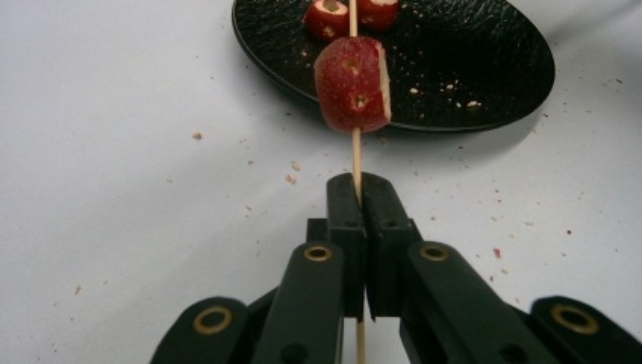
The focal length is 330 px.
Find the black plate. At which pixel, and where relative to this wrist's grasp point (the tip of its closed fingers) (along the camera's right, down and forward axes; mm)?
[471,78], offset (85, -73, 93)

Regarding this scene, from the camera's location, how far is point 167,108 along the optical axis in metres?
0.179

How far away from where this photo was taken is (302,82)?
0.564 ft

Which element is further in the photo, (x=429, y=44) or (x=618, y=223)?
(x=429, y=44)

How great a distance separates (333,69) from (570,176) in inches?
6.58

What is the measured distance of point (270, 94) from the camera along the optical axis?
19.4 centimetres

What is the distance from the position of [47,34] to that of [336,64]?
223 mm

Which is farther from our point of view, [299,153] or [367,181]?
[299,153]

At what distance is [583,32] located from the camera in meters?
0.285

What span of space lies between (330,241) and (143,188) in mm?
109

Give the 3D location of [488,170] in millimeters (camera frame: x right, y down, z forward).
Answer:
(90, -6, 177)

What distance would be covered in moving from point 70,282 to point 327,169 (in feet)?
0.378

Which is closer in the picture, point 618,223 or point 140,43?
point 618,223

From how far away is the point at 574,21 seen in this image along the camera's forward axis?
11.65 inches

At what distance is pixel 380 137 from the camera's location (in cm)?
18.3

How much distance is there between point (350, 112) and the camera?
8.9 centimetres

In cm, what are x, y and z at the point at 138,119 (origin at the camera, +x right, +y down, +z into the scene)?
(-9.6, -3.3, 17.2)

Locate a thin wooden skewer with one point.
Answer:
(356,156)

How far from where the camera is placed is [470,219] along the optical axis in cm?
15.6
